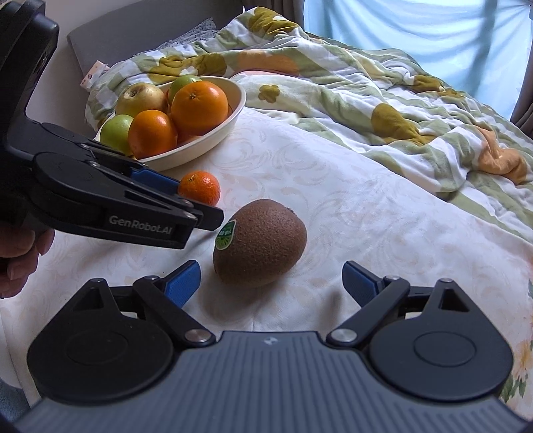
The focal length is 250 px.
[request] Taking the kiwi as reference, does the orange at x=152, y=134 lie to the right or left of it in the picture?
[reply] left
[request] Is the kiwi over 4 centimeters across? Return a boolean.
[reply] true
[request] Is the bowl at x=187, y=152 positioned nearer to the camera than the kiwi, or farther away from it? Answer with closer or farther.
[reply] farther
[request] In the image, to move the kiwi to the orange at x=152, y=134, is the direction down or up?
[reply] up
